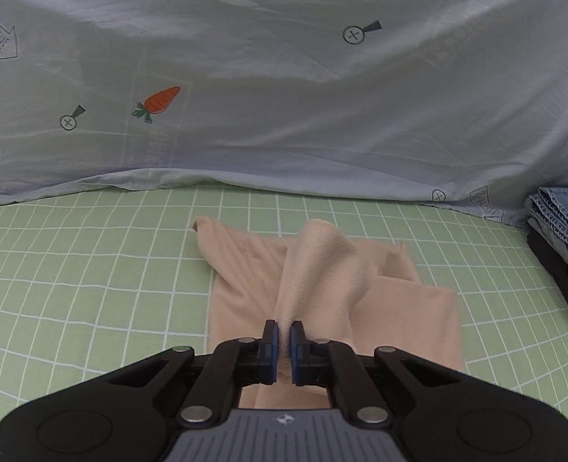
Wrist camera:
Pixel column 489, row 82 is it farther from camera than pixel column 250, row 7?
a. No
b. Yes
b
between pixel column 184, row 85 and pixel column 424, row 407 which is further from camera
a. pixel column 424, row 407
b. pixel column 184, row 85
b
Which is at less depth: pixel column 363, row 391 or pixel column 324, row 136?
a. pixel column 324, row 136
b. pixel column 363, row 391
b
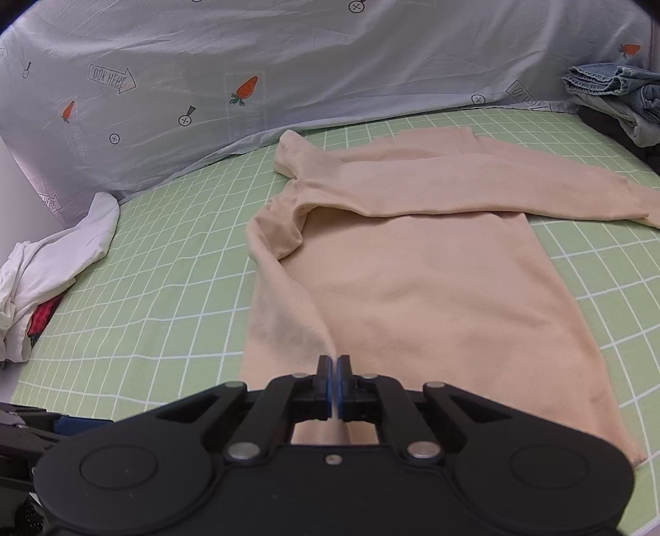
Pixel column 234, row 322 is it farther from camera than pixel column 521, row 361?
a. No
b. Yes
b
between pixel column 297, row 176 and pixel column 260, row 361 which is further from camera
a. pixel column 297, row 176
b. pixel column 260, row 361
a
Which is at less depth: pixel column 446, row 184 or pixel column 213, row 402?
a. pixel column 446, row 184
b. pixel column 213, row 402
b
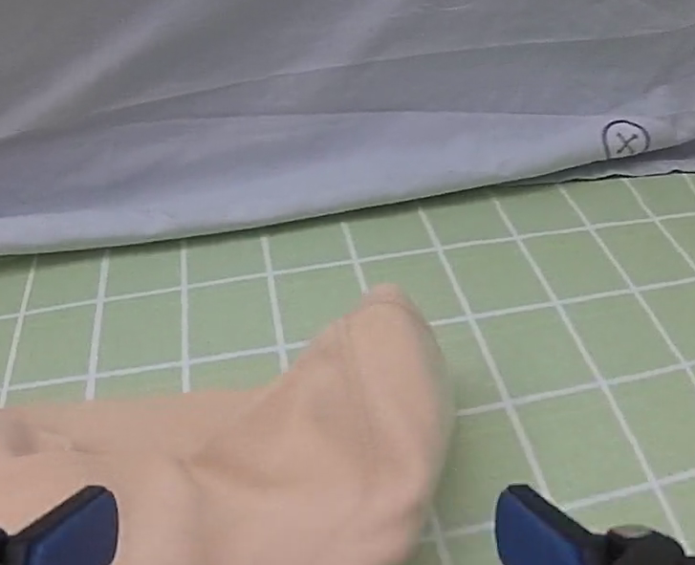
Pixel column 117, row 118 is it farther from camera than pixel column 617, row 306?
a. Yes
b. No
a
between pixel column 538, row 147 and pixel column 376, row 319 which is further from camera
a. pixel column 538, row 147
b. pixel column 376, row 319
a
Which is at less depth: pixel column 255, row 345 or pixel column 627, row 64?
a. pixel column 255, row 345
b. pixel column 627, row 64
a
